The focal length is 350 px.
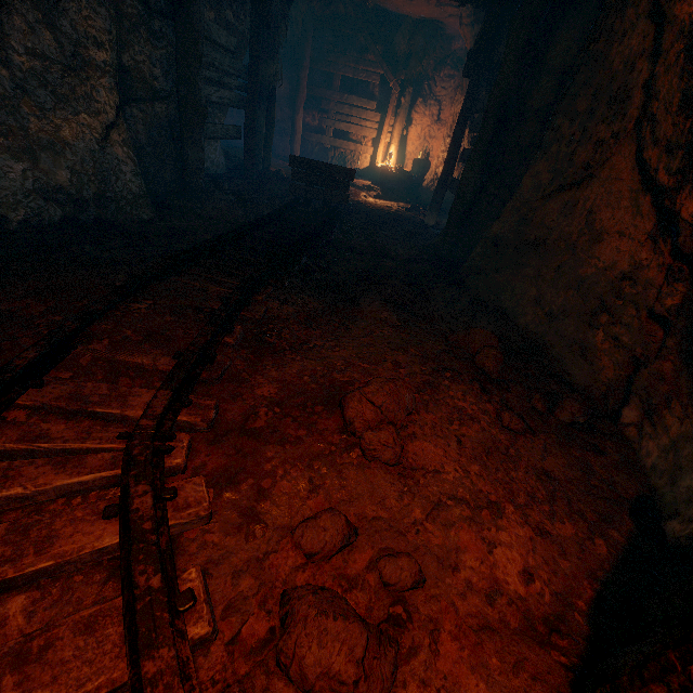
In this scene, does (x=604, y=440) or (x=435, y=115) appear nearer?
(x=604, y=440)

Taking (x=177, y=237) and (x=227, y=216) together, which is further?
(x=227, y=216)

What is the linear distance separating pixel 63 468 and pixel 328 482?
1.11 meters

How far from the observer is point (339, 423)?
1.95 metres

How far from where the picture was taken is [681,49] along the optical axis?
226 cm

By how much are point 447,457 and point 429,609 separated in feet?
2.39

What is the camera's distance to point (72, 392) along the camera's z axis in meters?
1.73

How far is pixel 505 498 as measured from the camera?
5.93ft

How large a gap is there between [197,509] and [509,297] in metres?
3.43

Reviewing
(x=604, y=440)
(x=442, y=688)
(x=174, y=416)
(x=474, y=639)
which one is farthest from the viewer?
(x=604, y=440)

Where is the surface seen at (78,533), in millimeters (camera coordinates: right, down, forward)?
(-945, 659, 1222)

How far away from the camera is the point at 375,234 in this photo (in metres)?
5.99

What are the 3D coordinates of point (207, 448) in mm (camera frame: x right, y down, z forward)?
(-687, 505, 1711)

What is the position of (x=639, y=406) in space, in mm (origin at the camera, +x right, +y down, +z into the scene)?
(2117, 434, 2504)

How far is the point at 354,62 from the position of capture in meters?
11.1

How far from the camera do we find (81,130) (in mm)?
3574

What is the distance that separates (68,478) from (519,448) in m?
2.31

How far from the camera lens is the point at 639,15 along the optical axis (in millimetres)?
2732

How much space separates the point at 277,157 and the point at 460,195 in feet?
34.1

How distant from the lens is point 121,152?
3.97m

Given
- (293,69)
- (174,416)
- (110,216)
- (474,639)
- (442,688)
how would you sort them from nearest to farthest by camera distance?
(442,688), (474,639), (174,416), (110,216), (293,69)

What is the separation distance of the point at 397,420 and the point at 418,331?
1354 mm

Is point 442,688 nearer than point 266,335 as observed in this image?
Yes
